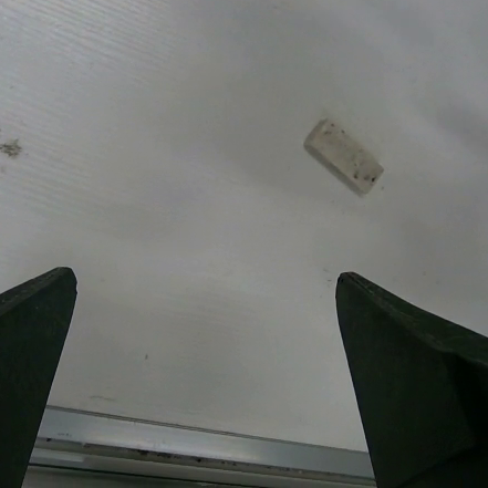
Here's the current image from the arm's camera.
Q: The block right of the gripper? Answer yes or no.
A: Yes
Q: From the fingertips, how far forward (along the gripper axis) is the block in inches?
A: The along-axis distance from the fingertips to the block works out to 4.9 inches.
